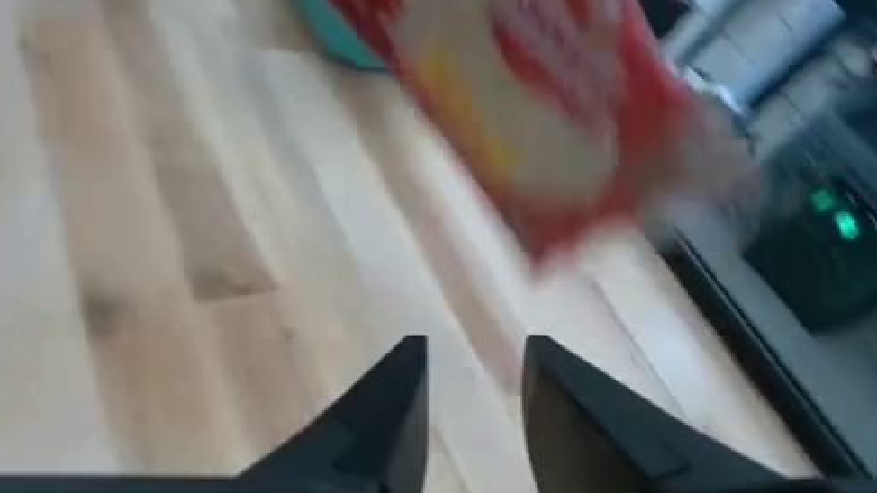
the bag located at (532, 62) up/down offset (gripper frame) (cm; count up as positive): 5
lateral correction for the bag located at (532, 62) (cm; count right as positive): 3
